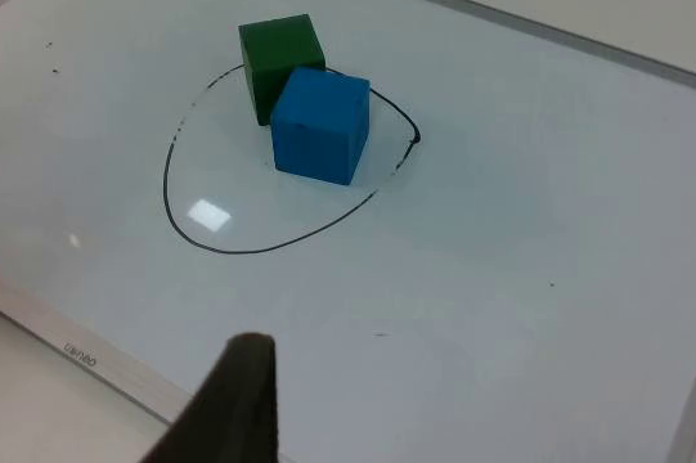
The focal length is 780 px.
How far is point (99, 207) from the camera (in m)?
0.498
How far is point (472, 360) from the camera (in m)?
0.413
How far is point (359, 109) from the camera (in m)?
0.469
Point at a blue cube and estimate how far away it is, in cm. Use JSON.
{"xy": [319, 121], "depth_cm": 46.2}
